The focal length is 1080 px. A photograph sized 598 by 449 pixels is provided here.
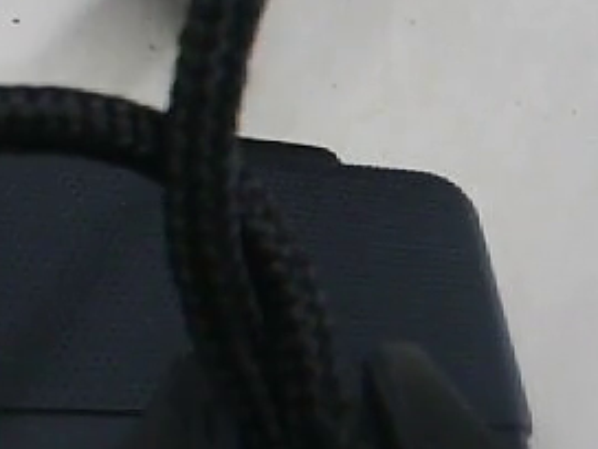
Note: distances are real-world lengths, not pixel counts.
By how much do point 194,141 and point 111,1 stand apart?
0.738ft

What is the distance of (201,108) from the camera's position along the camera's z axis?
3.98 inches

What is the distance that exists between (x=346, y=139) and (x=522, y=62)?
0.287 feet

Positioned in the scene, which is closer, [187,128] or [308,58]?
[187,128]

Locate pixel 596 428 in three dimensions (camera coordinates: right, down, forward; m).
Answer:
(0.082, 0.056, 0.299)

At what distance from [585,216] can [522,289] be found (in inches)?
1.69

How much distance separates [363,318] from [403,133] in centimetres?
13.9

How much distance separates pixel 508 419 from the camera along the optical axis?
203 mm

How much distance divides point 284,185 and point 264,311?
106 mm

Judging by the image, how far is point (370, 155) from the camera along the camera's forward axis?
1.057ft

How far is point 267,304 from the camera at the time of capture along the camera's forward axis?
109mm

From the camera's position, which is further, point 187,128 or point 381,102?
point 381,102

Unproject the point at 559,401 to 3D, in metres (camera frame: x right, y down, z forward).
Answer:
(0.071, 0.048, 0.299)

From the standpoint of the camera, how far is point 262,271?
0.356 feet

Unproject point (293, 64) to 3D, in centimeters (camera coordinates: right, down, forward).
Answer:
(-0.2, -4.9, 33.0)

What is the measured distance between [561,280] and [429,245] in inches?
4.67

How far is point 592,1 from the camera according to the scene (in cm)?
41.0

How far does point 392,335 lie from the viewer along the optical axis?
0.666 ft

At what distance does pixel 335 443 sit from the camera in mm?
106

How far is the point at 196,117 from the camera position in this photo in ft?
0.332
